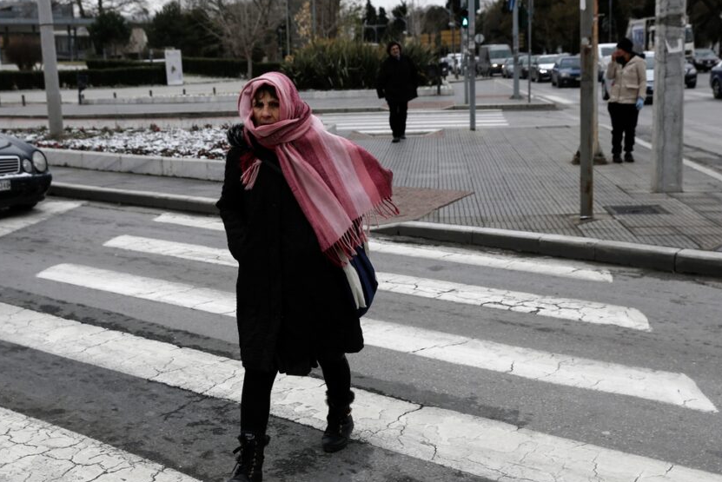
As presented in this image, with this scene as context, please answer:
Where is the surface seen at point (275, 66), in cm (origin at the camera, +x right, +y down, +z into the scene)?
(-504, -1033, 5235)

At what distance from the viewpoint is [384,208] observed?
4325 mm

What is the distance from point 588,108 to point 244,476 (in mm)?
6200

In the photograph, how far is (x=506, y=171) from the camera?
1296cm

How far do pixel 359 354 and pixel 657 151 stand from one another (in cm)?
650

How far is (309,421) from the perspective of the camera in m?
4.58

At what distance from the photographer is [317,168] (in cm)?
387

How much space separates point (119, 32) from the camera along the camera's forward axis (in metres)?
76.6

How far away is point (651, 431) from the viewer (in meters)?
4.39

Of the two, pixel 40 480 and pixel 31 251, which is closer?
pixel 40 480

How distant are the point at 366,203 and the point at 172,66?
2039 inches

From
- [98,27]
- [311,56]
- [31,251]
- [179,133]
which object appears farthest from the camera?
[98,27]

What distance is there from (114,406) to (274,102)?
82.1 inches

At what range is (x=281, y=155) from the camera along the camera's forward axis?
3.76 meters

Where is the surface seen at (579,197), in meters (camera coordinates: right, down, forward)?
(2.64, -0.53, 10.74)

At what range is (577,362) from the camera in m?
5.40

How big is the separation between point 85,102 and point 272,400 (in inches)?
1404

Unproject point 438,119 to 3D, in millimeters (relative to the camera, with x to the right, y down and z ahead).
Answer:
(1977, -3112, 22641)

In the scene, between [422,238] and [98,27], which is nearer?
[422,238]

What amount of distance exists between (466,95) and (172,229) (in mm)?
18944

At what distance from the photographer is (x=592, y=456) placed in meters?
4.11

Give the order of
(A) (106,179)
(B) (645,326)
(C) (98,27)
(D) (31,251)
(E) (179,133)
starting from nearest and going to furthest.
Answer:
(B) (645,326) < (D) (31,251) < (A) (106,179) < (E) (179,133) < (C) (98,27)

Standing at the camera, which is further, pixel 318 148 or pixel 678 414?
pixel 678 414
